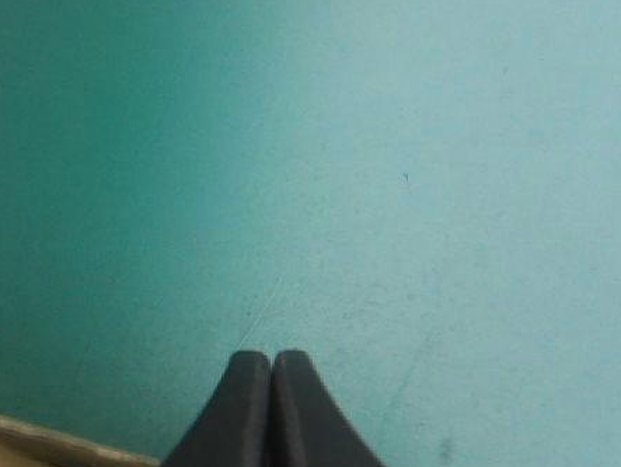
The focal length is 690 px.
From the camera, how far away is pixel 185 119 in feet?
1.332

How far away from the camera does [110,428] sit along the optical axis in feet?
1.161

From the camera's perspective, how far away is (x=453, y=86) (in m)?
0.408

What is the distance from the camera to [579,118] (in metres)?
0.399

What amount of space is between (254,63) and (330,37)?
0.049 metres

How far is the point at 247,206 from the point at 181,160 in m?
0.049

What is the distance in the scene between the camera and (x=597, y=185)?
0.387m

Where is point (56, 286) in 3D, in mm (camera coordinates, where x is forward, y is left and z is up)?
(378, 141, -30)

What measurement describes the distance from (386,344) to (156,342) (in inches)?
4.76

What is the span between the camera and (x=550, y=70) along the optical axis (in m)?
0.409

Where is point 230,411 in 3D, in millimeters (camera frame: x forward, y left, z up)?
(95, 11, -24)

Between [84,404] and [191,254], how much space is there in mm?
96

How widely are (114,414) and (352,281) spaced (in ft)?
0.468

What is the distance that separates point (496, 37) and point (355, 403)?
0.228 meters

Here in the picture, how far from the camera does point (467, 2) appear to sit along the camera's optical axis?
42.5 centimetres

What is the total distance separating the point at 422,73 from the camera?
16.18 inches

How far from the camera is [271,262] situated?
14.85 inches

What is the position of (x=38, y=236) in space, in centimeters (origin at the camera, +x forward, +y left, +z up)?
(38.7, 15.5, -0.2)
